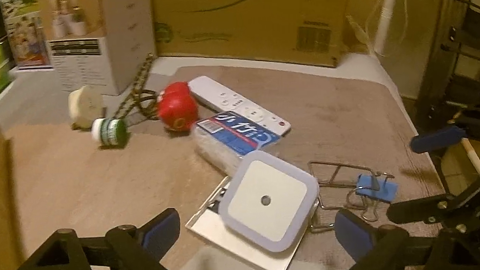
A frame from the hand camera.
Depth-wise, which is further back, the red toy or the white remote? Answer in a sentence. It's the white remote.
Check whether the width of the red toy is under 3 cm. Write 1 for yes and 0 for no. 0
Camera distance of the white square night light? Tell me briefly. About 20.4 cm from the camera.
